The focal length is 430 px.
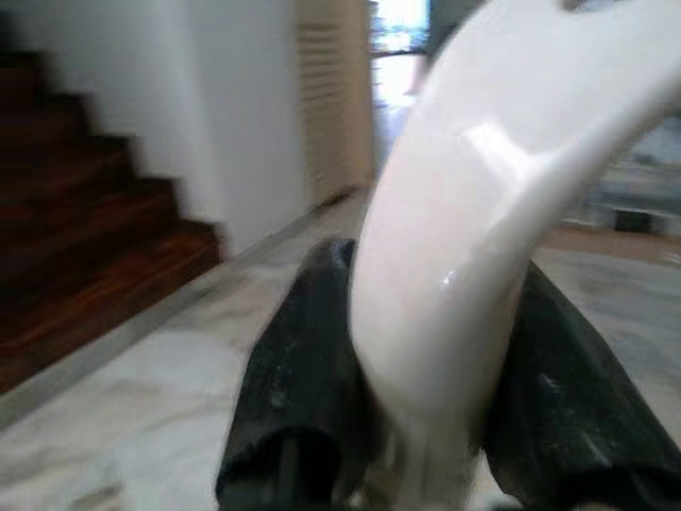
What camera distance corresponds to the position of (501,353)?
0.058 metres

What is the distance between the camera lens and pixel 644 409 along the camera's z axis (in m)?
0.066

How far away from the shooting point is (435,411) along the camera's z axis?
58 millimetres

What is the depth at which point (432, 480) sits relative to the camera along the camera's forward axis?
66 millimetres

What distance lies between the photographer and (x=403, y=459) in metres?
0.064

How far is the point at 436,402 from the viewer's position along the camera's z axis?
2.27 inches

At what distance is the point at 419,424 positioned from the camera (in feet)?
0.195

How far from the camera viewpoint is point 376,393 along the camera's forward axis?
0.060 meters

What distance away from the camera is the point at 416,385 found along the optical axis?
0.057 metres
